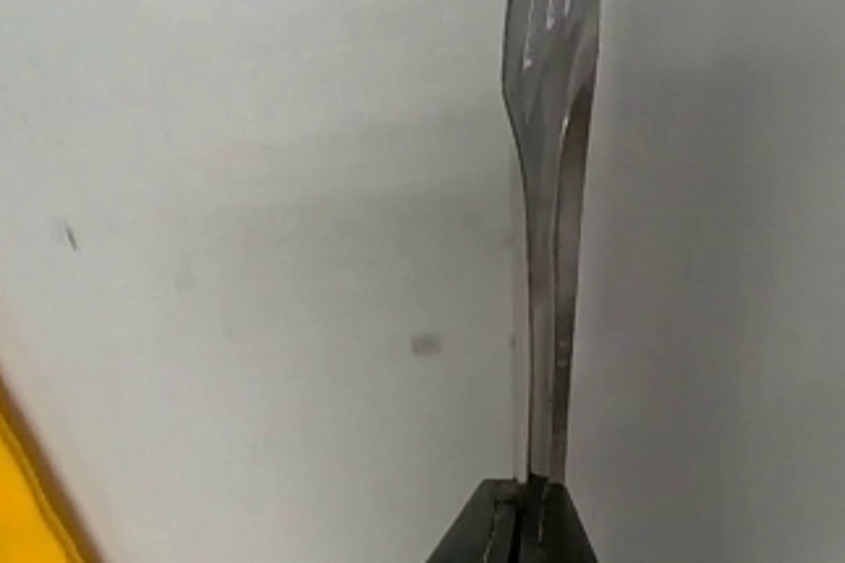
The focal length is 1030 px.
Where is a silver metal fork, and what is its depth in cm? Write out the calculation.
Location: (563, 61)
Edges: (507, 105), (590, 113)
Apparent size = sqrt((590 - 507)**2 + (113 - 105)**2) = 83 px
Real size ~ 1.1 cm
Depth = focal length * real size / apparent size = 1030 * 1.1 / 83 = 13.7 cm
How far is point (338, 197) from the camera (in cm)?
13.9
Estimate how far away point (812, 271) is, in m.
0.146
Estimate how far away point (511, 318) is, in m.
0.150
